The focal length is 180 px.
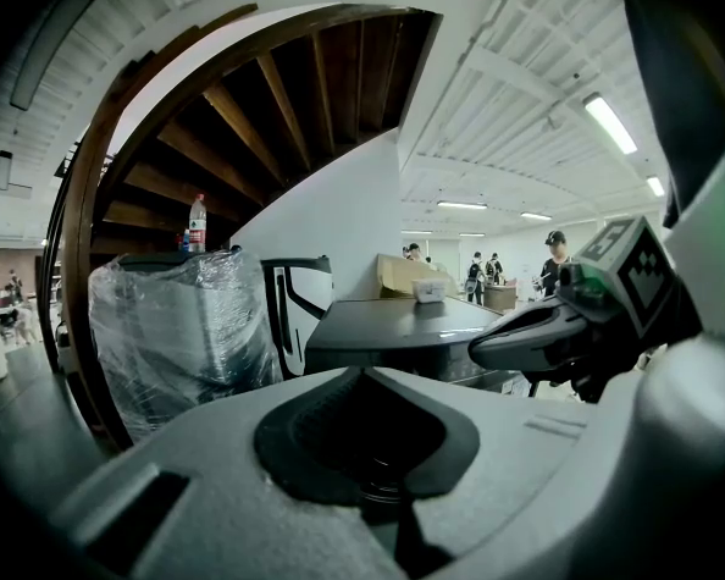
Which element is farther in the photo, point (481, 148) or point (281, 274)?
point (481, 148)

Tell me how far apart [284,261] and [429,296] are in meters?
0.951

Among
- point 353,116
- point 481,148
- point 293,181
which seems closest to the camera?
point 353,116

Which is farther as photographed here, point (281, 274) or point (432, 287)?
point (281, 274)

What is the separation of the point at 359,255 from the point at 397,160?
1.144 metres

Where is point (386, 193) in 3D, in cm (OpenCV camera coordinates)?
(24.7, -99.1, 174.4)

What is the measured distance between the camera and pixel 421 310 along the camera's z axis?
2.138 feet

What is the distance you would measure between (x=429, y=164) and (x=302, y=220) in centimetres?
218.2

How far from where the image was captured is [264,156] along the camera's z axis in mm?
1059

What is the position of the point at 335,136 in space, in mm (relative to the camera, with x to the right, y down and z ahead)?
(-270, -1507, 1462)

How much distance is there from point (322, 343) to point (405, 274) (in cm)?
100.3

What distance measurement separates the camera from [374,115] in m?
1.323

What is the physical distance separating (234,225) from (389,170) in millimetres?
1694

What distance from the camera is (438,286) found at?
0.776 metres

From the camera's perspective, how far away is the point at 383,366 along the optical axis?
1.216 feet

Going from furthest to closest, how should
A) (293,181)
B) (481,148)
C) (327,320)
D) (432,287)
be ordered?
(481,148) → (293,181) → (432,287) → (327,320)

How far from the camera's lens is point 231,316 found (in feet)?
1.664

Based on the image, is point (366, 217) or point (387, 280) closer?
point (387, 280)

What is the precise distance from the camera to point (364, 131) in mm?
1545

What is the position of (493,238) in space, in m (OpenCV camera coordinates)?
(4.104, -1.550, 4.930)

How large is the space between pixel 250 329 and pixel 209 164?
3.414 feet

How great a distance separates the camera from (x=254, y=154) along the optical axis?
0.942 metres

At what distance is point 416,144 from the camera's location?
1.769 metres
